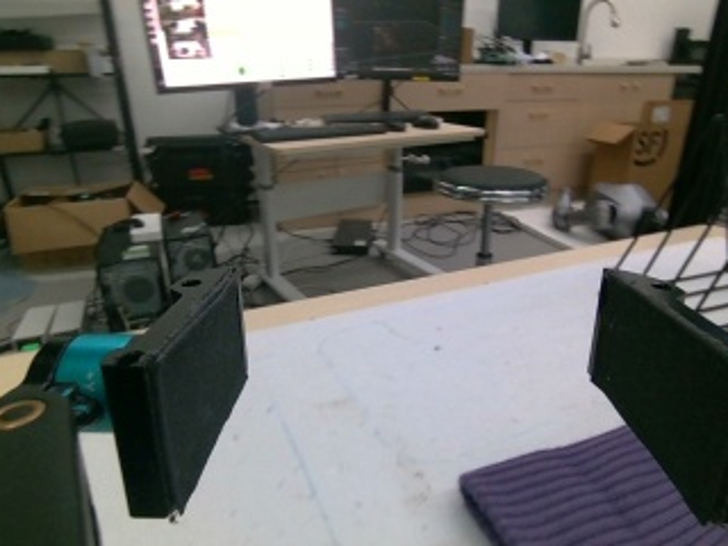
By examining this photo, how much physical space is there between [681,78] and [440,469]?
3.839 m

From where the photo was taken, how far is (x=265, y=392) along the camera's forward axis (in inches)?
14.48

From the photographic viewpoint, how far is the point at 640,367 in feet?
0.288

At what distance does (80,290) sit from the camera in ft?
6.886

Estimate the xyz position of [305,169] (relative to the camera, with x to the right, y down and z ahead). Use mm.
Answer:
(-301, -537, 2575)

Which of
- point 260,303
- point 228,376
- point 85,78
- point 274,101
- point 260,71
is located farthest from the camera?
point 85,78

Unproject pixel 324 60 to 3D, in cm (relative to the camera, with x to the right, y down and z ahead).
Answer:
(-14.0, -75.1, 174.4)

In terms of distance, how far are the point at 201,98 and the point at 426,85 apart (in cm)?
131.2

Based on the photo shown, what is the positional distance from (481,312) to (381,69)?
1654 millimetres

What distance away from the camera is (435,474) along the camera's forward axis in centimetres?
29.3

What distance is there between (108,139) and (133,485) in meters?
2.985

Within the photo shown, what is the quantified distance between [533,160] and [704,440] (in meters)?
3.244

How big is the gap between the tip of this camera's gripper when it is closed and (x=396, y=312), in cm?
36.8

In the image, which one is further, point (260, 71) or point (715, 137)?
point (260, 71)

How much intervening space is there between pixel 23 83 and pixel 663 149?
11.776 feet

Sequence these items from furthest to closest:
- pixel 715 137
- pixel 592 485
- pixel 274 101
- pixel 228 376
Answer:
pixel 274 101, pixel 715 137, pixel 592 485, pixel 228 376

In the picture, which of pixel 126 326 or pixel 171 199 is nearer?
pixel 126 326

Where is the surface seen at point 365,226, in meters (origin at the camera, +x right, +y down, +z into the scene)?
(0.007, -0.250, 2.659)

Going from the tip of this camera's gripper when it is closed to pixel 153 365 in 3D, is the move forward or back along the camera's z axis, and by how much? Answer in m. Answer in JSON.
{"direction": "back", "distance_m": 0.046}

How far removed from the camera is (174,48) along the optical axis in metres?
1.508

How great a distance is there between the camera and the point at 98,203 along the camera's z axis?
2.264m

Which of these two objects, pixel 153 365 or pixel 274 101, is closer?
pixel 153 365

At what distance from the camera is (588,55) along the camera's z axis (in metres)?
3.339

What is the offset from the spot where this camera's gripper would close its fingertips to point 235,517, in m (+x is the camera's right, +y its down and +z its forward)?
(-0.081, 0.125, 0.155)

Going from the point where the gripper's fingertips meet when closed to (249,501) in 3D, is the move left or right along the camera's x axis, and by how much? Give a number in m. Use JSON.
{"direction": "left", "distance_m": 0.076}

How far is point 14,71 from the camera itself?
2.416 metres

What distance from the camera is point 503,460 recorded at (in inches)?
11.88
